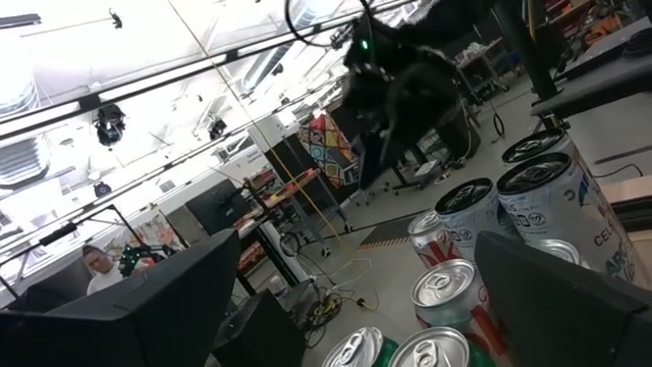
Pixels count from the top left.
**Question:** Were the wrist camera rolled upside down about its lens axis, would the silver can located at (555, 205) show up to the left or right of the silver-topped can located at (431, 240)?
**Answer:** Left.

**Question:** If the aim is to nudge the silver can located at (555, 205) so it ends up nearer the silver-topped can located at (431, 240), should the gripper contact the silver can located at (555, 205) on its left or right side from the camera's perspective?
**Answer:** Right.

